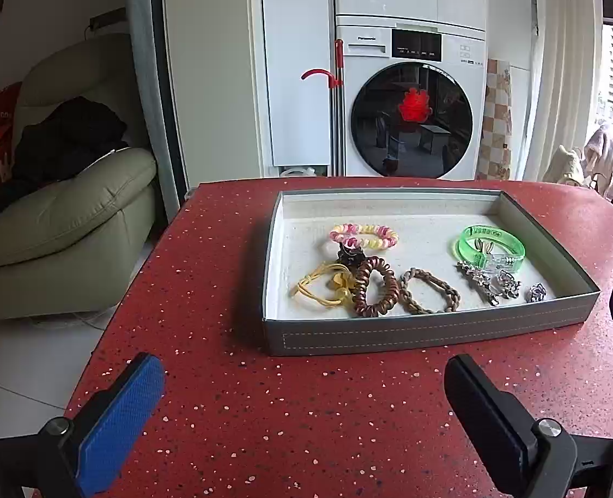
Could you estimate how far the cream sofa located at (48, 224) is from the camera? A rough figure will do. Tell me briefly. Roughly 0.72 m from the viewpoint.
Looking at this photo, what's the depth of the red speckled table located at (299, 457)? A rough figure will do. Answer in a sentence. I'd estimate 0.17 m.
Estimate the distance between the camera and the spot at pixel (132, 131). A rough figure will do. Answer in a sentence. I'd say 1.15 m.
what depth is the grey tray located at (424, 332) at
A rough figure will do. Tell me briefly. Roughly 0.22 m from the viewpoint.
